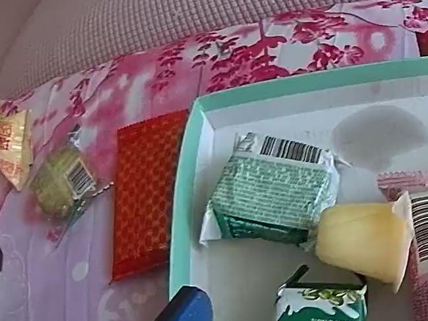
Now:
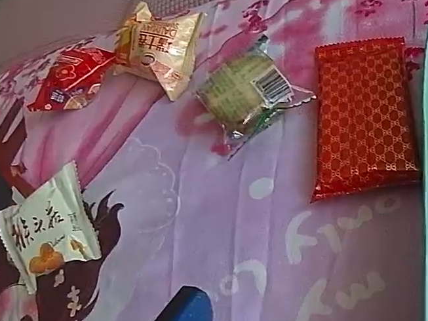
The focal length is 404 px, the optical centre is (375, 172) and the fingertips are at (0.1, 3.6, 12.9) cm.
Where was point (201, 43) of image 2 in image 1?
[38, 131]
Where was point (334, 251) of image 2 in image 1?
out of view
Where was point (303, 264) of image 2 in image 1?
out of view
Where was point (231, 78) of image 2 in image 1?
[51, 173]
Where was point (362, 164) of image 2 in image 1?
[142, 246]
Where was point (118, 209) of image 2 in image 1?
out of view
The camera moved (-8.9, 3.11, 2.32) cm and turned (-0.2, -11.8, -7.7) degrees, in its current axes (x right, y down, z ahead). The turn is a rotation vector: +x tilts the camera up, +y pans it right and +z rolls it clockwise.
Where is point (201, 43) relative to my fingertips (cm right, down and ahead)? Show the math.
Match in image 1: (38, 131)
Lens distortion: too large to triangulate
Depth by eye ≈ 29.5 cm
Right of the camera ≈ -14.2 cm
Down from the camera ≈ -10.5 cm
From the fingertips = (right, down, depth) - fingertips = (-14.2, -10.5, 29.5) - (0.1, 3.6, 12.9) = (-14.3, -14.1, 16.6) cm
Would closing now pinch that exact spot? no
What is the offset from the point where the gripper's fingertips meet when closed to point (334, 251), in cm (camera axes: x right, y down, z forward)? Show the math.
Match in image 1: out of view, so can't triangulate
Depth by eye ≈ 19.1 cm
Right of the camera = (x - centre x) * depth / focal length = (334 - 375) * 19.1 / 404 = -1.9 cm
Down from the camera = (y - centre y) * depth / focal length = (251 - 172) * 19.1 / 404 = 3.7 cm
From the fingertips = (right, down, depth) - fingertips = (-1.9, 3.7, 19.1) - (0.1, 3.6, 12.9) = (-2.0, 0.1, 6.2) cm
Would closing now pinch that exact spot? no
